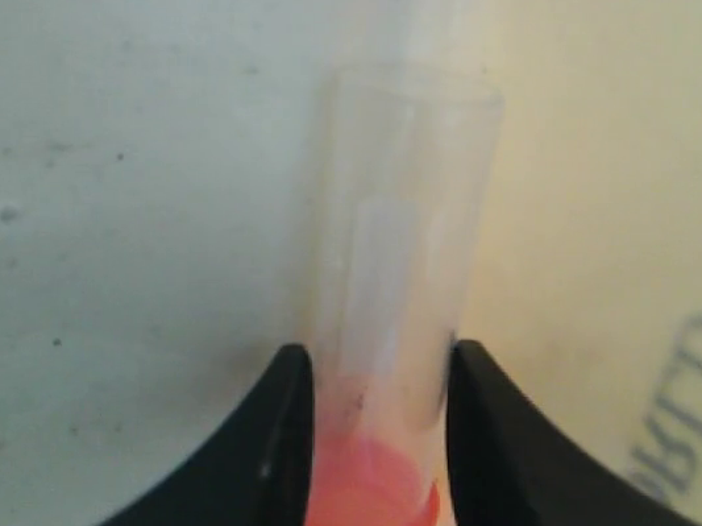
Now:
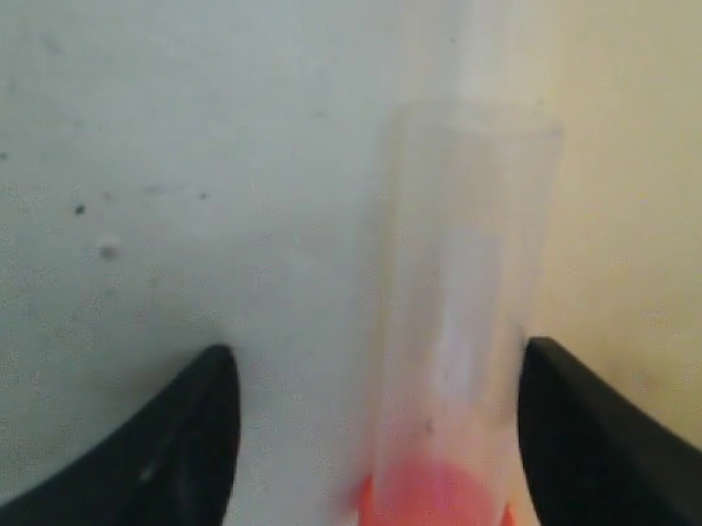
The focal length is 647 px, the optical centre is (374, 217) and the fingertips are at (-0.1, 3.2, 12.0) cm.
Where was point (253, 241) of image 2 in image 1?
[179, 209]
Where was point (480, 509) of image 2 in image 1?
[406, 485]
